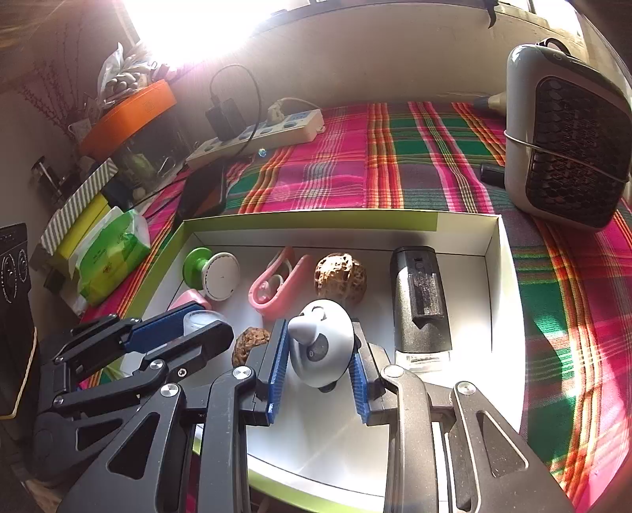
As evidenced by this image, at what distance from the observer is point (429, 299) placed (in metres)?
0.105

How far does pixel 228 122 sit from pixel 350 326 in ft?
1.226

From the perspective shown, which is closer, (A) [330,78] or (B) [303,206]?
(B) [303,206]

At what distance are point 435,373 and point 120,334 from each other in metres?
0.181

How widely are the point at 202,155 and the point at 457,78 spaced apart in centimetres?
47.6

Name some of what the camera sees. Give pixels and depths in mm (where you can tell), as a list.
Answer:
- orange box [130, 110]
- grey-white rounded gadget [322, 349]: 95 mm
- jar [199, 319]: 132 mm

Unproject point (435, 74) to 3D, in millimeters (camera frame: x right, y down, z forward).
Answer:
(212, -333, 287)

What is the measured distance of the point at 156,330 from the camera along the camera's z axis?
0.122 meters

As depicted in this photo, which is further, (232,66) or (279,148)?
(232,66)

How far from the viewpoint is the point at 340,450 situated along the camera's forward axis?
9.3 cm

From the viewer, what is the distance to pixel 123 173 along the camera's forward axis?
400 mm

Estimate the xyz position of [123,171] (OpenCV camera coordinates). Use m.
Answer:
(-0.437, -0.214, 0.396)

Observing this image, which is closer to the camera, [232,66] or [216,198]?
[216,198]

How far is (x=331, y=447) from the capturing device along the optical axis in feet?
0.310

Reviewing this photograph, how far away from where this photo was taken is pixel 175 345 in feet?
0.332

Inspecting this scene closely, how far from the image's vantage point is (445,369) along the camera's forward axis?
3.97 inches

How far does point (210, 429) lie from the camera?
0.169 feet

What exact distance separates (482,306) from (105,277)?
38.1 cm
